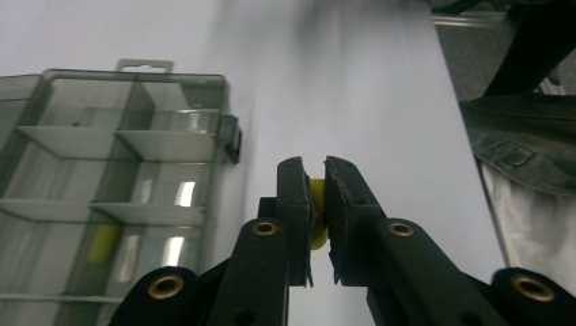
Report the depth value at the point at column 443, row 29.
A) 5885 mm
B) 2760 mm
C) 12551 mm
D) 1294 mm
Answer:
D) 1294 mm
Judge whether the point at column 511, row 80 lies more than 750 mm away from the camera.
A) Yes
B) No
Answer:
B) No
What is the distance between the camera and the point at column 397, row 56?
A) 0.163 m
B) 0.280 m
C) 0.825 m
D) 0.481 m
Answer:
B) 0.280 m
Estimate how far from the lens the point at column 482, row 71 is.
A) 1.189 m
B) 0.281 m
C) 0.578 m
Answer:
A) 1.189 m
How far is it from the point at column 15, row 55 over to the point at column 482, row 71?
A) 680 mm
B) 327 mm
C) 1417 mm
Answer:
C) 1417 mm
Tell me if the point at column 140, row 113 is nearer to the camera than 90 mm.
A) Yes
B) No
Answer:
B) No
